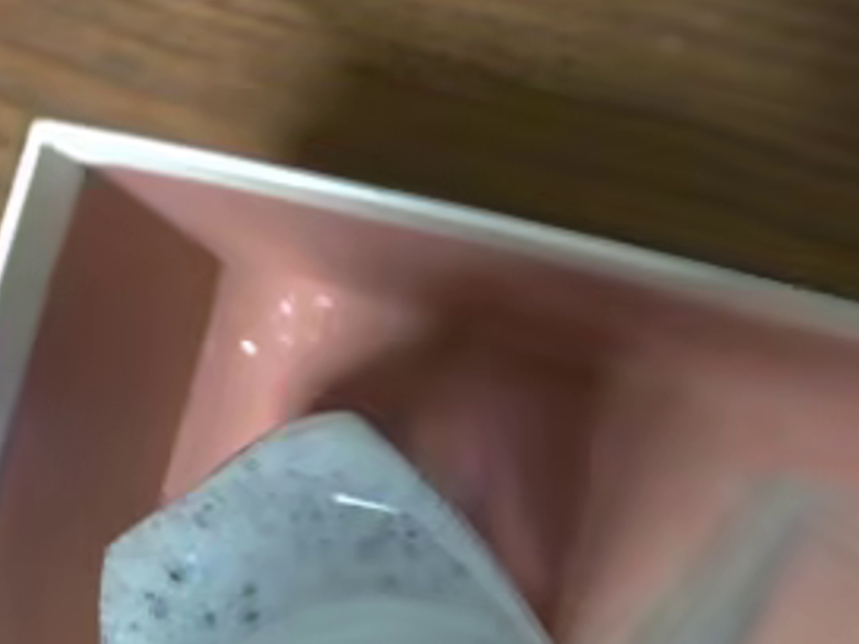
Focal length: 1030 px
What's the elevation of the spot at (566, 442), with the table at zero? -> 0.000 m
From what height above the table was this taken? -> 0.221 m
